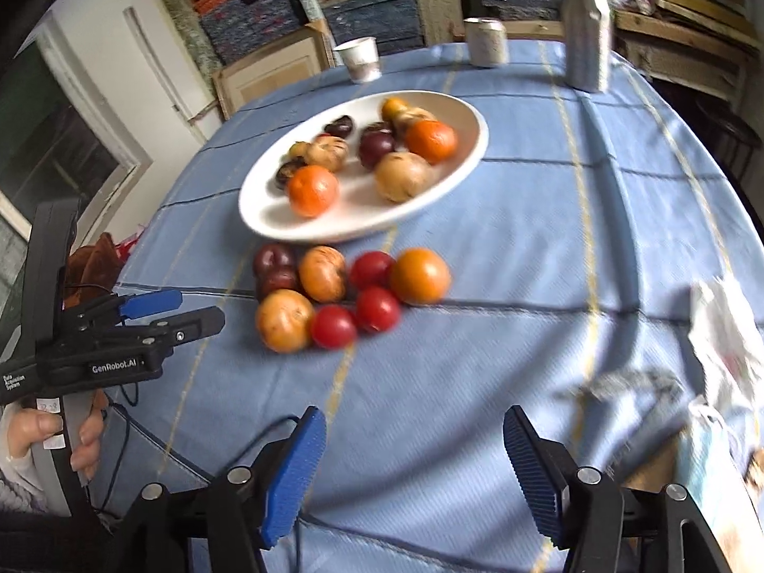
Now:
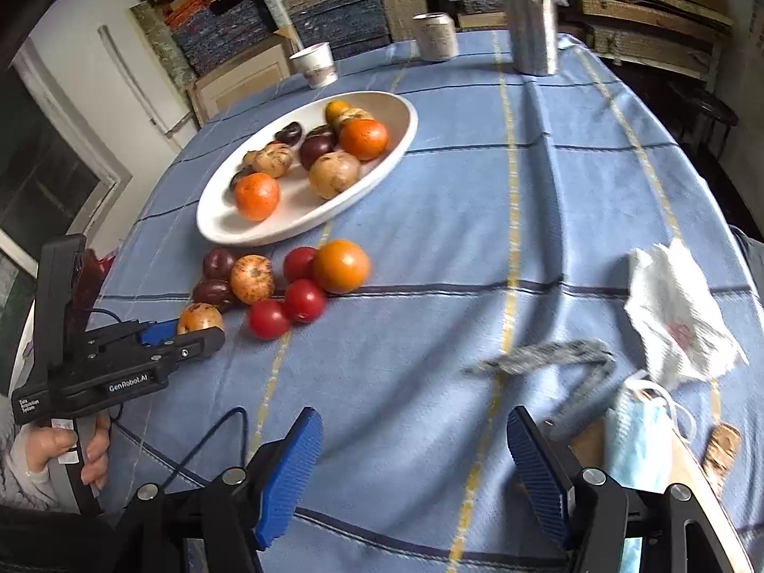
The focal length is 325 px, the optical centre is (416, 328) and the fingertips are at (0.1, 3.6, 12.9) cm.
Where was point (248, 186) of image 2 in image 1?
[304, 178]
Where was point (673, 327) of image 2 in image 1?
[727, 358]
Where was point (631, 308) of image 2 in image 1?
[694, 339]
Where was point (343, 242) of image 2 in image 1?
[423, 250]
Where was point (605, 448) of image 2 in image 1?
[676, 469]
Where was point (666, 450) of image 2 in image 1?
[726, 471]
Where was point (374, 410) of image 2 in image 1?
[456, 431]
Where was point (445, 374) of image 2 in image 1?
[535, 397]
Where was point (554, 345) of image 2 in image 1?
[634, 371]
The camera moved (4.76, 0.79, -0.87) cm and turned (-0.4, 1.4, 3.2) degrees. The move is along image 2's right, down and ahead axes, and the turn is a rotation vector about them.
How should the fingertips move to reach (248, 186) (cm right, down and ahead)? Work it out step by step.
Same point in image 1: (304, 178)
Lens distortion: too large to triangulate
Depth by eye ≈ 25.3 cm
Right of the camera ≈ -15.7 cm
Down from the camera ≈ -13.3 cm
From the fingertips = (right, down, depth) - fingertips = (-15.7, -13.3, 25.3) - (0.1, 3.6, 12.9) = (-15.8, -16.9, 12.4) cm
Between the fingers? no
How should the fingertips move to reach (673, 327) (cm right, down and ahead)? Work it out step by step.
Same point in image 1: (727, 358)
Lens distortion: too large to triangulate
Depth by eye ≈ 15.8 cm
Right of the camera ≈ 16.2 cm
Down from the camera ≈ -0.1 cm
From the fingertips = (right, down, depth) - fingertips = (16.2, -0.1, 15.8) - (0.1, 3.6, 12.9) = (16.1, -3.7, 2.9) cm
Between the fingers? no
